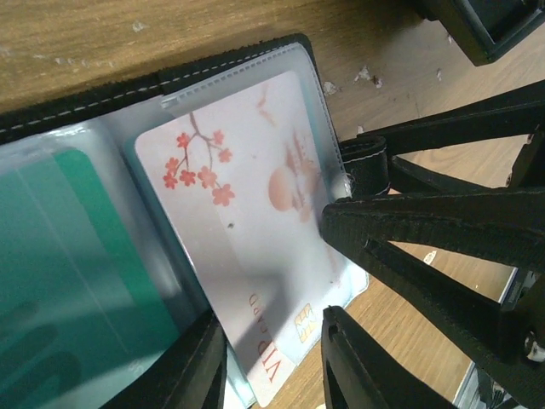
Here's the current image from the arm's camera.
Which is horizontally closer to the image's left edge, the pale pinkish-white credit card at pixel (232, 168) or the teal card at pixel (86, 321)?
the teal card
The arm sets a ruler down so it separates the pale pinkish-white credit card at pixel (232, 168) from the teal card at pixel (86, 321). Which side of the ruler is the pale pinkish-white credit card at pixel (232, 168) on in the image, left or right?
right
A curtain is lowered over the photo from its top edge. Which of the pale pinkish-white credit card at pixel (232, 168) or the teal card at pixel (86, 321) gets covered first?
the pale pinkish-white credit card
